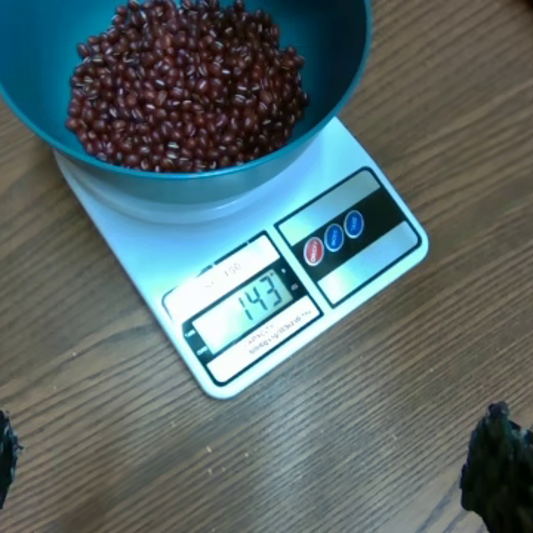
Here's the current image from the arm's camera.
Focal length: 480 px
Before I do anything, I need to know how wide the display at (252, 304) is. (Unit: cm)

Approximately 2.1 cm.

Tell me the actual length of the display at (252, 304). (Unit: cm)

Approximately 5.1 cm.

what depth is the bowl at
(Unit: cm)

Approximately 22.6 cm.

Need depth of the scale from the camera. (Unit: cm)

Approximately 25.7 cm.

